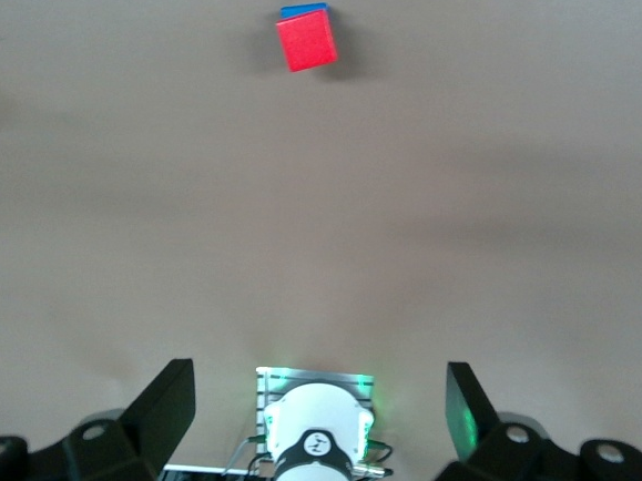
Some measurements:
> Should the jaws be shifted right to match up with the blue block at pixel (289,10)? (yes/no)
No.
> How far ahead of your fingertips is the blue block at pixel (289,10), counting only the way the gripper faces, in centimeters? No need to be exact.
32 cm.
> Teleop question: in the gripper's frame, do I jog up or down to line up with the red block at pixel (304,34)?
Up.
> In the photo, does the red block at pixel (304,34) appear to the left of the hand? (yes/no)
Yes.
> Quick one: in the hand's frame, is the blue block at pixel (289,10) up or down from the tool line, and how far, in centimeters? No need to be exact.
24 cm up.
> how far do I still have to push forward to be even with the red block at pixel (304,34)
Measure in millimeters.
285 mm.
